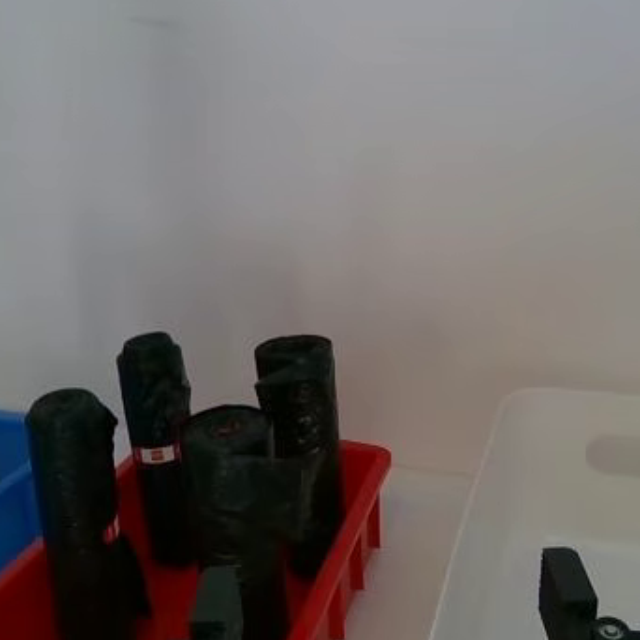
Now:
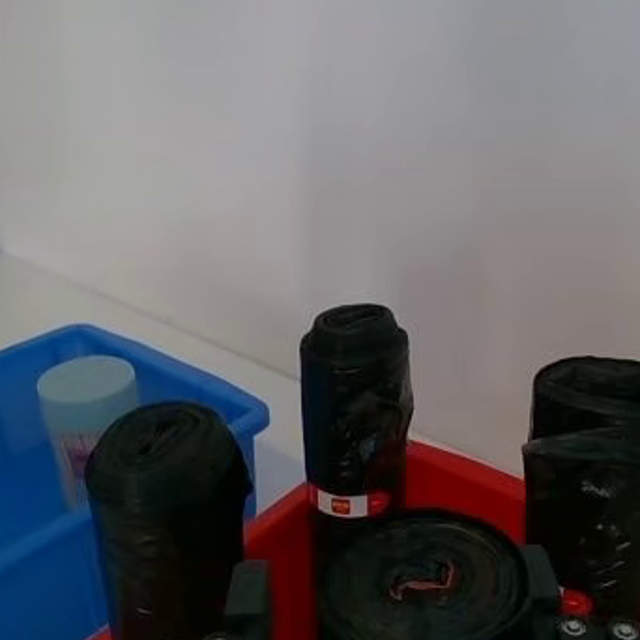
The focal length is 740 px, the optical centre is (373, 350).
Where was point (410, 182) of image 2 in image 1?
[157, 258]
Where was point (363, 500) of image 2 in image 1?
[170, 448]
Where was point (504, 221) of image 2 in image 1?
[226, 276]
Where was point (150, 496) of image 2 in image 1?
[69, 430]
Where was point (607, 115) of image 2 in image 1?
[276, 203]
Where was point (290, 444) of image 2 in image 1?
hidden
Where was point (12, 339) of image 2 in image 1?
out of view
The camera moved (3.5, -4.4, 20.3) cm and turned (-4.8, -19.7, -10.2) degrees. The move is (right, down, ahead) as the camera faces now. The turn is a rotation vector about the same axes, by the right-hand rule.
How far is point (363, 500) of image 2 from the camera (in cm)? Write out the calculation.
In image 1: (170, 448)
Lens distortion: small
With the camera's turn undone = (170, 448) rotated by (4.8, 19.7, 10.2) degrees = (421, 369)
Shift in y = 369 - 500 = -131 px
Pixels from centre = 369 - 350 = 19 px
Depth = (focal length * move down - pixels from centre * move ahead) / shift = (740 * (-4.4) - 19 * 20.3) / (-131) = (-3256 - 385.7) / (-131) = -3641.7 / (-131) = 27.8 cm
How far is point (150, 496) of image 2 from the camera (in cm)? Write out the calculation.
In image 1: (69, 430)
Lens distortion: small
With the camera's turn undone = (69, 430) rotated by (4.8, 19.7, 10.2) degrees = (335, 335)
Shift in x = 335 - 150 = 185 px
Pixels from centre = 335 - 373 = -38 px
Depth = (focal length * move right - pixels from centre * move ahead) / shift = (740 * 3.5 - (-38) * 20.3) / 185 = (2590 - (-771.4)) / 185 = 3361.4 / 185 = 18.2 cm
